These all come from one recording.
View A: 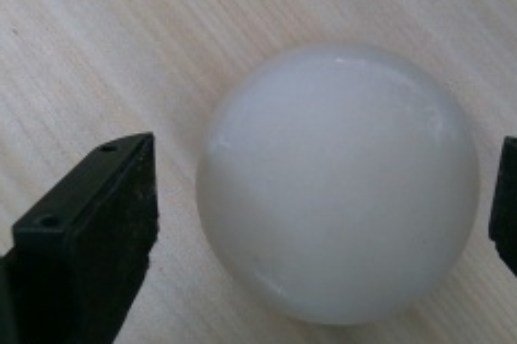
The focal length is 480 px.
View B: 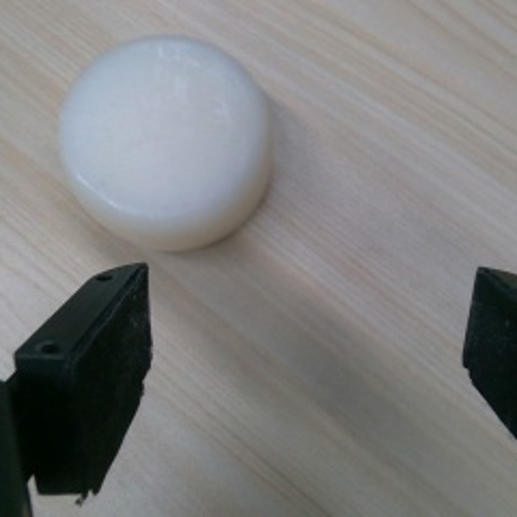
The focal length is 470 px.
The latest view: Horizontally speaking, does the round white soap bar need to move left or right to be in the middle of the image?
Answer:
right
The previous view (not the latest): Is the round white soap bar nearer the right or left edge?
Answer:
right
